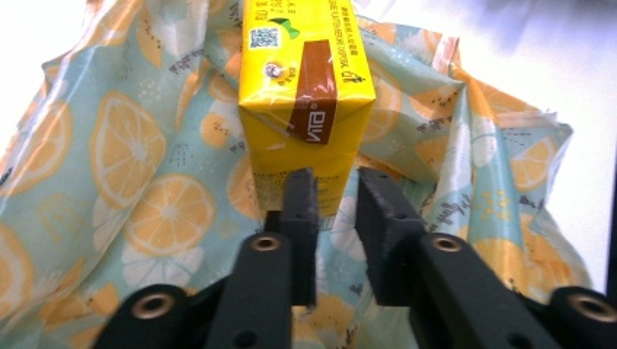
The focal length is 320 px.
- Who's closer to the camera, the carton @ (306, 93) or point (21, 124)?
- the carton @ (306, 93)
- Looking at this photo, what's the depth of point (201, 181)? Report lengths in cm. Roughly is fine. Write numbers in words.
- nineteen centimetres
- Depth reading at point (112, 157)? Report lengths in cm. Roughly is fine. Write numbers in words.
- twelve centimetres
- If you measured straight from the carton @ (306, 93) to point (339, 291) with a ruler, what would you get? Report lengths in cm. Roughly is fine. Write numbers in words.
- eleven centimetres
- Point (558, 31) — depth? Report lengths in cm. Roughly is fine. Write numbers in words.
- twenty-nine centimetres
- Could you estimate how far point (224, 327) is from the camera? Report lengths in cm. Roughly is fine. Write numbers in words.
- five centimetres
